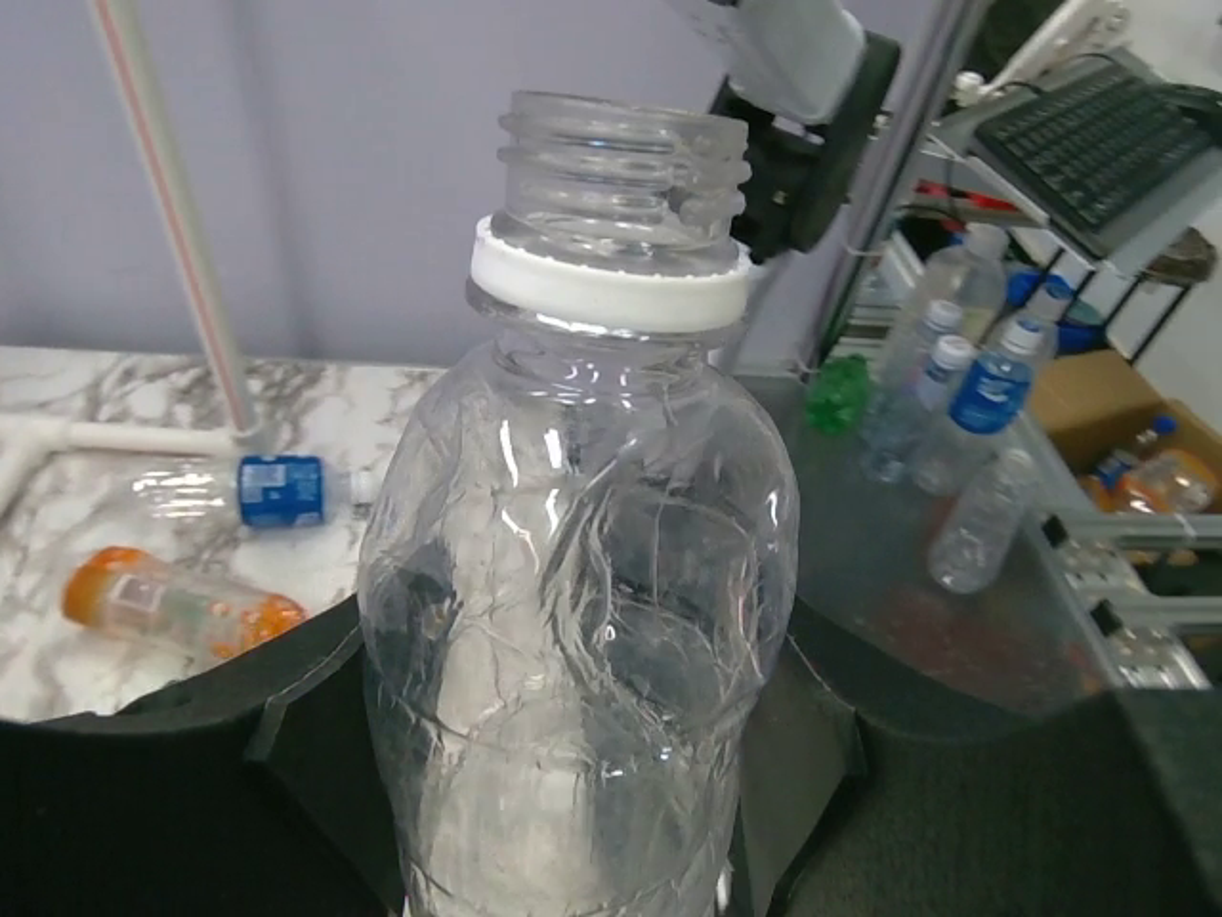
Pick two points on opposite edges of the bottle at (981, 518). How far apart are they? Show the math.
Real span ≈ 6.4 cm
Edge pixels: (955, 505), (1014, 534)
Apparent span = √((1014 − 955)² + (534 − 505)²) = 66 px
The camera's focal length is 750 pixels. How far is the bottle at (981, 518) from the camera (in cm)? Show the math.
Distance from the camera = focal length × real span ÷ apparent span = 750 × 6.4 ÷ 66 = 72.7 cm
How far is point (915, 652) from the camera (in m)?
0.697
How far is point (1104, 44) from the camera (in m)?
1.164
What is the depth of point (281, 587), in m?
0.648
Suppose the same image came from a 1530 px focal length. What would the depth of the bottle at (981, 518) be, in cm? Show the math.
Distance from the camera = focal length × real span ÷ apparent span = 1530 × 6.4 ÷ 66 = 148.4 cm
